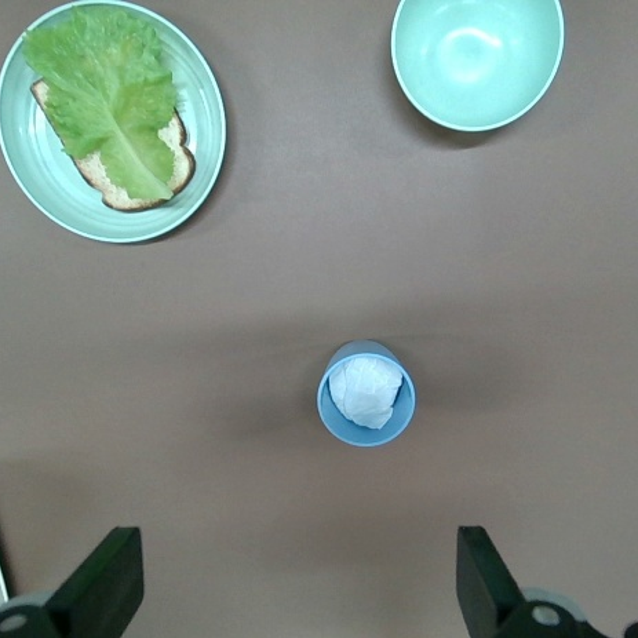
How far back from the lens is the grey-blue cup @ (x=350, y=433) (centimetres)? Round it.

Roughly 45 cm

Quick one: lateral offset from the jaws to the grey-blue cup @ (x=350, y=433) (centimetres)? Round it.

Right: 2 cm

Give the fingertip-relative position of the pale green bowl @ (x=476, y=62), gripper frame. (Unit: centimetres) Round it.

Right: 13 cm, up: 27 cm and forward: 32 cm

